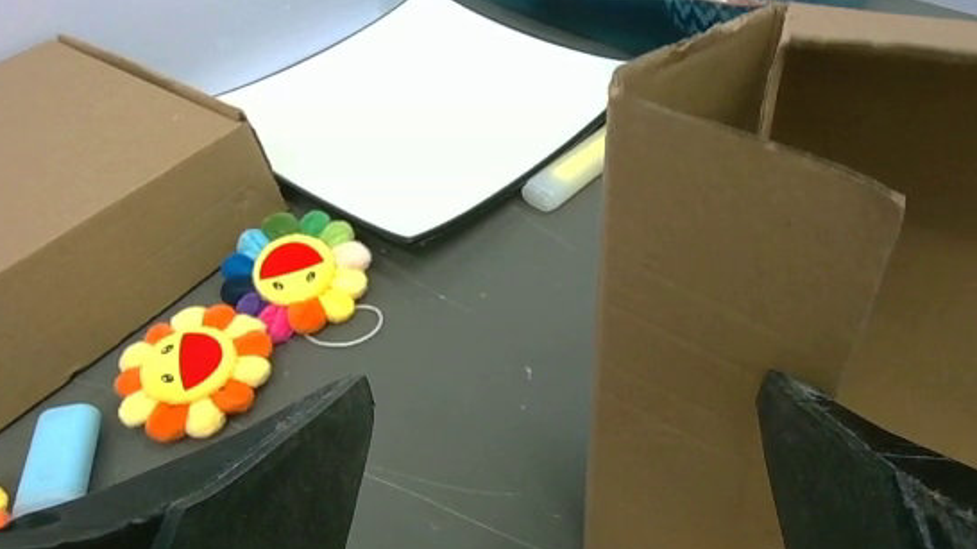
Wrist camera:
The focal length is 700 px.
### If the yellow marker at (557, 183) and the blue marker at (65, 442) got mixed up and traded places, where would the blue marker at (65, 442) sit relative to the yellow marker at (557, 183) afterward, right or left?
Right.

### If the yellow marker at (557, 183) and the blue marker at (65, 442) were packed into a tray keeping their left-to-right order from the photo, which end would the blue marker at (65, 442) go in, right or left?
Left.

